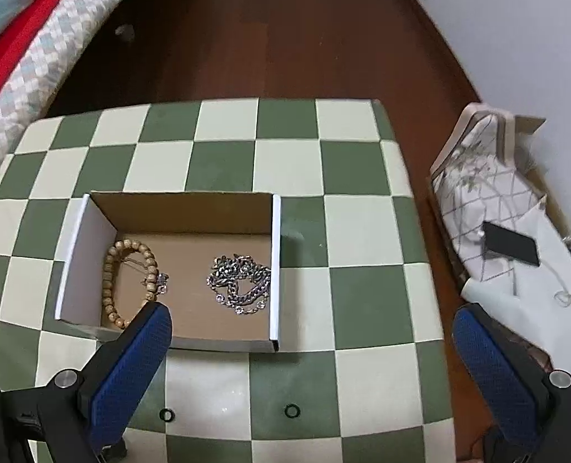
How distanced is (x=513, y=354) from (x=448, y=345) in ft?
2.412

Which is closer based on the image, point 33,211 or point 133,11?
point 33,211

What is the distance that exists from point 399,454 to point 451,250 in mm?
548

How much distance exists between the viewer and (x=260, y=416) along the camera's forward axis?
10.33 inches

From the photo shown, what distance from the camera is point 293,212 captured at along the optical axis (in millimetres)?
352

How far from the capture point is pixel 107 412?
0.220 ft

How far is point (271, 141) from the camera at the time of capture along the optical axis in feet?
1.291

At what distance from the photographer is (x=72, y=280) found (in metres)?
0.247

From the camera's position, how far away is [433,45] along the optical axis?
4.084 ft

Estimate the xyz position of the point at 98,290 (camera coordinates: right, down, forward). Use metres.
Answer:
(-0.180, 0.059, 0.291)

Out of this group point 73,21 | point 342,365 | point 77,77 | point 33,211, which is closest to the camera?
point 342,365

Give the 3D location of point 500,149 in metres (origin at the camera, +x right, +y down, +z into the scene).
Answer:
(0.499, -0.186, 0.671)

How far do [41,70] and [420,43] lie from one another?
4.650 feet

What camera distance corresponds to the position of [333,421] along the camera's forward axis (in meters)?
0.260

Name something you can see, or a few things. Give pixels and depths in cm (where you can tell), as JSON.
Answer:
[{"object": "green-and-white checked table", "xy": [359, 231], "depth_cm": 34.3}, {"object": "black phone", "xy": [512, 243], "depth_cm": 59.4}, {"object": "silver chain", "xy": [239, 283]}, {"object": "open cardboard box", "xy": [181, 204], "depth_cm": 29.1}, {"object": "wooden bead bracelet", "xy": [120, 275]}]

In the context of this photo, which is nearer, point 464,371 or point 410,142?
point 464,371

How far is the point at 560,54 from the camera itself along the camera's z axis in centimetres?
56.1

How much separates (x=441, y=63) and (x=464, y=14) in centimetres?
26.2
